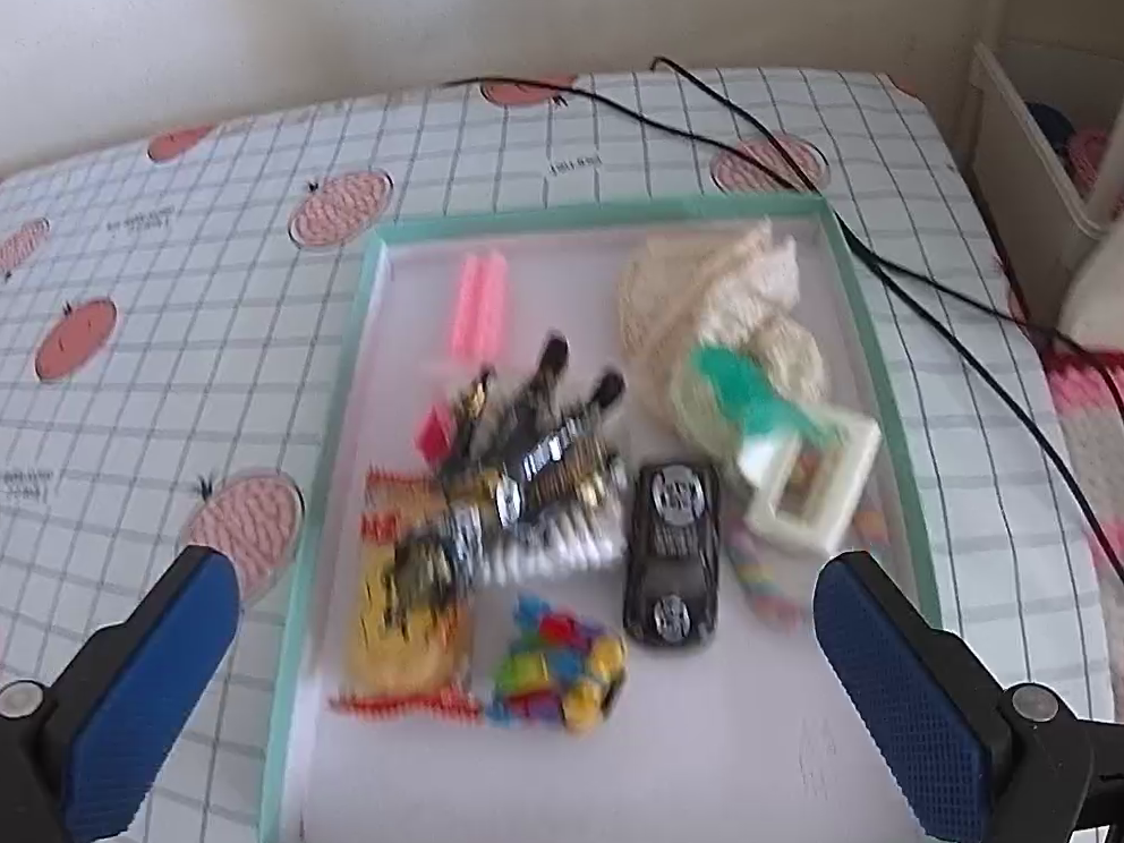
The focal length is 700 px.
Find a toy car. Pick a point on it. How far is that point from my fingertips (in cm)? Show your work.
Where the fingertips would meet: pixel (518, 543), depth ≈ 12.9 cm
Toy car: pixel (673, 552), depth ≈ 22.6 cm
Forward = object depth - fingertip depth = 22.6 - 12.9 = 9.7 cm
Right of the fingertips ≈ 5.3 cm
Down from the fingertips ≈ 3.2 cm
Straight-line distance = √(forward² + right² + down²) = √(9.7² + 5.3² + 3.2²) = 11.5 cm
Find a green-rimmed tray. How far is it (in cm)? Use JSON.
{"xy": [324, 535], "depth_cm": 28.1}
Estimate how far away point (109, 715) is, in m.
0.061
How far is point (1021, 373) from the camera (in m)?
0.261
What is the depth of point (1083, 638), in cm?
18.6
